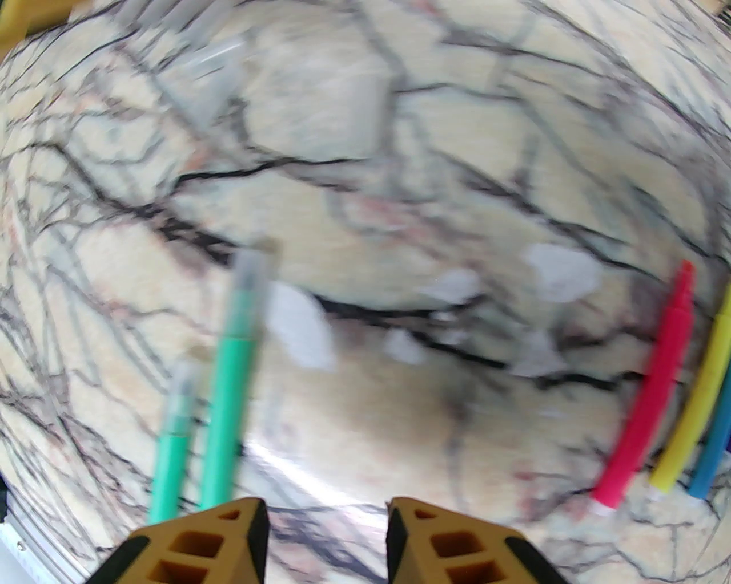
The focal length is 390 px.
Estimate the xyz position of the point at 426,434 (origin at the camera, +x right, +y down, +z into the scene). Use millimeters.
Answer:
(39, 56, 143)

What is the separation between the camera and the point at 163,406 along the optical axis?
16.6cm

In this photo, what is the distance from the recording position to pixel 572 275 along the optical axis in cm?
13.3

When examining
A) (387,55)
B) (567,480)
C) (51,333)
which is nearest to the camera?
(567,480)

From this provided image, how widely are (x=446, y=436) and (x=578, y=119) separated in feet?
0.511

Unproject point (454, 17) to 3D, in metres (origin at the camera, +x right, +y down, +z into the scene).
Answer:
(0.065, -0.144, 0.148)

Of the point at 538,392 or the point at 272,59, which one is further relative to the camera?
the point at 272,59

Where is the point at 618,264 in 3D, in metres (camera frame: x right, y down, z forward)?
(0.126, -0.014, 0.129)

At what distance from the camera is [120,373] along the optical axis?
173 millimetres

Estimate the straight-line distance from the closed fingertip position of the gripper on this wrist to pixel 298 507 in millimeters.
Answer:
78

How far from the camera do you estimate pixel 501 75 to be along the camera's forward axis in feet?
0.468

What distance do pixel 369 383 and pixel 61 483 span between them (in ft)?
0.722

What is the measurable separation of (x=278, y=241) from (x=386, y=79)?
0.090 meters

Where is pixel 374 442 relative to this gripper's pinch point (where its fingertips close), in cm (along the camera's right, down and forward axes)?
(1.6, 1.1, 5.7)

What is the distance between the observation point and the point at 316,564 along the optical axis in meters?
0.148

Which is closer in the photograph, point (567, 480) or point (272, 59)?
point (567, 480)

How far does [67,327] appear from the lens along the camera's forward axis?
0.183 meters

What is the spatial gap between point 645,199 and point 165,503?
0.273m

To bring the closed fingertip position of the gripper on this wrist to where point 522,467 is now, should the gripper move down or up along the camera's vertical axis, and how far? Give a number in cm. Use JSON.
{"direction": "down", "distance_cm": 2.3}

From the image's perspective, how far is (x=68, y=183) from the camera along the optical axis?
0.625 feet

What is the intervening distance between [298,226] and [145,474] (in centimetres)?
14.9

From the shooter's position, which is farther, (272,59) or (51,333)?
(51,333)

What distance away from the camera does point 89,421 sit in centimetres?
17.7

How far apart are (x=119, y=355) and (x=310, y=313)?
10.5cm

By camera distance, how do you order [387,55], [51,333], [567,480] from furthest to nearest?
1. [51,333]
2. [387,55]
3. [567,480]

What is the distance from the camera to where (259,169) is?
0.163 metres

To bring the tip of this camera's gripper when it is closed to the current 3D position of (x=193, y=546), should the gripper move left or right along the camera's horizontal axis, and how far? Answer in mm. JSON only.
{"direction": "left", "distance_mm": 32}
